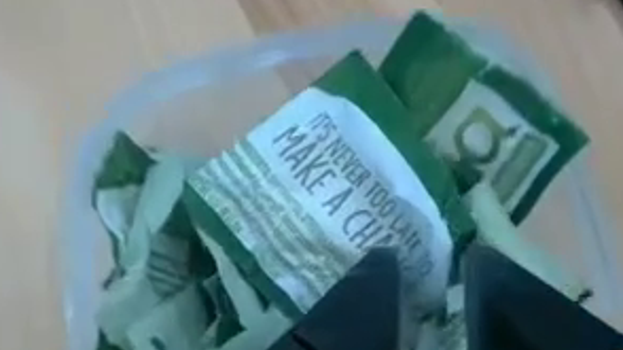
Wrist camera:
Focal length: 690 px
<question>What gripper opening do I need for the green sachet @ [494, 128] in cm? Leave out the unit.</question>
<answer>1.8</answer>
